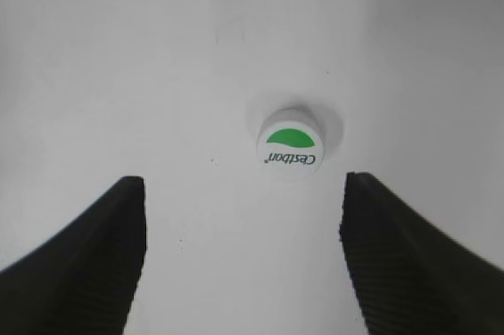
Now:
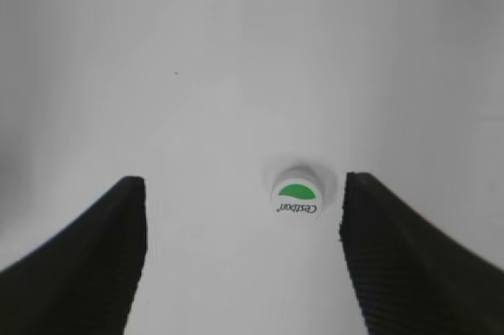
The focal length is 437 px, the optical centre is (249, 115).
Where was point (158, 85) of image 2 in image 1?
[108, 2]
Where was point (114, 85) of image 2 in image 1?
[51, 3]
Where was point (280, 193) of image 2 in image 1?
[269, 140]
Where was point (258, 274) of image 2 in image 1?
[244, 236]
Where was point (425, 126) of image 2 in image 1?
[461, 50]
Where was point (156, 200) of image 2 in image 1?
[117, 150]
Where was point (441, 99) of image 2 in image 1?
[484, 13]
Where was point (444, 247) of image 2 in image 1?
on the gripper
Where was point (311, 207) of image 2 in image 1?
[309, 157]
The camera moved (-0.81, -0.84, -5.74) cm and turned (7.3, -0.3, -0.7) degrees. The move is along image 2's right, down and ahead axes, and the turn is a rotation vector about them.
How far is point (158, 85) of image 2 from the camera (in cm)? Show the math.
Match in image 1: (108, 2)
Lens distortion: small
With the camera's turn undone = (108, 2) rotated by (-7.3, 0.3, 0.7) degrees = (115, 58)
Disparity in x = 115 - 158 = -43 px
Pixels from centre = 115 - 249 = -134 px
Depth = (focal length · move right - pixels from centre · move ahead) / disparity = (437 · (-0.81) - (-134) · (-5.74)) / (-43) = (-353.97 - 769.16) / (-43) = -1123.13 / (-43) = 26.1 cm
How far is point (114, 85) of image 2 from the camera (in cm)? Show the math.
Match in image 1: (51, 3)
Lens distortion: small
With the camera's turn undone = (51, 3) rotated by (-7.3, 0.3, 0.7) degrees = (60, 59)
Disparity in x = 60 - 114 = -54 px
Pixels from centre = 60 - 249 = -189 px
Depth = (focal length · move right - pixels from centre · move ahead) / disparity = (437 · (-0.81) - (-189) · (-5.74)) / (-54) = (-353.97 - 1084.86) / (-54) = -1438.83 / (-54) = 26.6 cm
